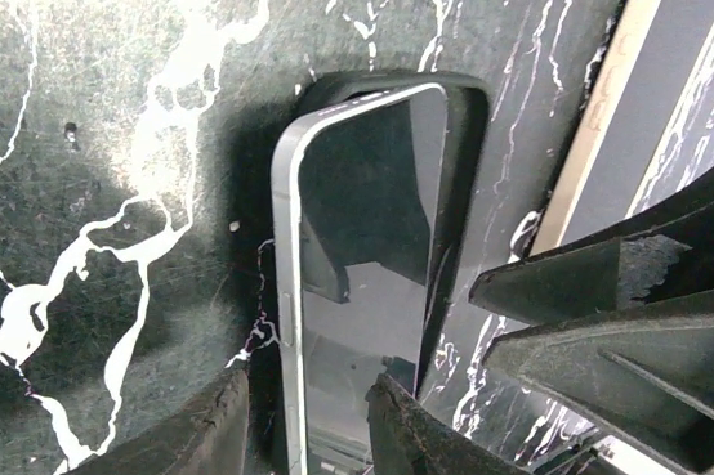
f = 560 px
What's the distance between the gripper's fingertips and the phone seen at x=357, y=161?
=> 5.9 centimetres
